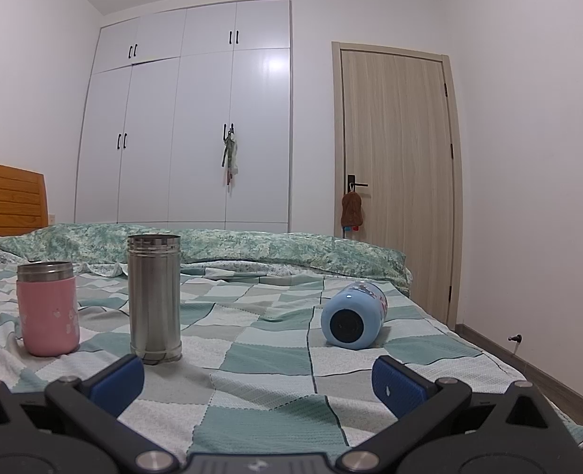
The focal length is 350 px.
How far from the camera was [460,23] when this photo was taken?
6.865 feet

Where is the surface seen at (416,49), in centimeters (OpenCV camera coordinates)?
(100.8, -149.3, 236.8)

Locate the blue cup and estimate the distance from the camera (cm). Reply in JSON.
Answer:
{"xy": [354, 315], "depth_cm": 44.1}

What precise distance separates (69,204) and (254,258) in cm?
210.5

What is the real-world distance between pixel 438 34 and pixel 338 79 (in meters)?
1.019

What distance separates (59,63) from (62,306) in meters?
2.719

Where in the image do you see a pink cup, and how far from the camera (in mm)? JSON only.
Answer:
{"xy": [46, 312], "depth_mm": 333}

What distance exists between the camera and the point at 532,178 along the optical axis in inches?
58.90

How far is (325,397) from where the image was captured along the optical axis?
246 millimetres

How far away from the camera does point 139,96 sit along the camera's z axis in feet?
8.059

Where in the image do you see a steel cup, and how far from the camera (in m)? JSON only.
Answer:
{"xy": [155, 298], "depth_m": 0.361}

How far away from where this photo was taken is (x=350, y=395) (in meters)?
0.285

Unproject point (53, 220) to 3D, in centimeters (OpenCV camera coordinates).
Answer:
(-177.1, -16.6, 219.0)

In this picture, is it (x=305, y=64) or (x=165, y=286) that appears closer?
(x=165, y=286)

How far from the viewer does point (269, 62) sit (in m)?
2.414

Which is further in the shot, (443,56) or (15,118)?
(443,56)

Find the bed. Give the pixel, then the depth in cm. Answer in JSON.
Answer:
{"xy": [258, 387], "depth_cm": 29.2}

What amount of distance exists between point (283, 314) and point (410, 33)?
2686 mm

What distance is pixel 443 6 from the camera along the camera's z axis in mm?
2327

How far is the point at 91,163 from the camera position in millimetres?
2471

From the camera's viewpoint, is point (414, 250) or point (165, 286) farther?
point (414, 250)
